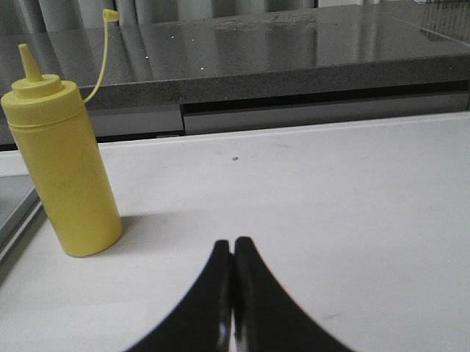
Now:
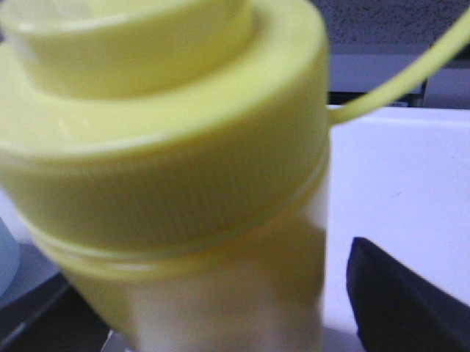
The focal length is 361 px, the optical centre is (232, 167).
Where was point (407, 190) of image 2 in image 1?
[171, 166]
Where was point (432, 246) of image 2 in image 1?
[176, 181]
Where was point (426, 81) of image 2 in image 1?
[184, 123]
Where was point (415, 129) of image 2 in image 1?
[180, 144]
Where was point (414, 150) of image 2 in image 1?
[177, 152]
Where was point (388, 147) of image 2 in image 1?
[166, 152]
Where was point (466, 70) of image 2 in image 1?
[199, 116]
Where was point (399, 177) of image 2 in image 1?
[169, 162]
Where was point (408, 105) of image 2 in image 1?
[180, 136]
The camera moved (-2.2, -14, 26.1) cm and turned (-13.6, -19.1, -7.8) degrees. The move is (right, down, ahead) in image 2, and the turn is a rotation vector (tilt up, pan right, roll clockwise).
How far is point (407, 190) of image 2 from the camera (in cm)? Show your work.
Match in image 1: (171, 166)
Lens distortion: small
Corrected for the turn = (171, 166) rotated by (13.6, 19.1, 7.8) degrees = (299, 78)
Parallax in y = 78 - 190 = -112 px
Pixels from centre = 78 - 167 = -89 px
Depth = (focal length * move down - pixels from centre * move ahead) / parallax = (361 * (-14) - (-89) * 26.1) / (-112) = (-5054 - (-2322.9)) / (-112) = -2731.1 / (-112) = 24.4 cm
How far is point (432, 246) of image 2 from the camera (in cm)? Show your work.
Match in image 1: (176, 181)
Lens distortion: small
Corrected for the turn = (176, 181) rotated by (13.6, 19.1, 7.8) degrees = (302, 94)
Parallax in y = 94 - 246 = -152 px
Pixels from centre = 94 - 167 = -73 px
Depth = (focal length * move down - pixels from centre * move ahead) / parallax = (361 * (-14) - (-73) * 26.1) / (-152) = (-5054 - (-1905.3)) / (-152) = -3148.7 / (-152) = 20.7 cm
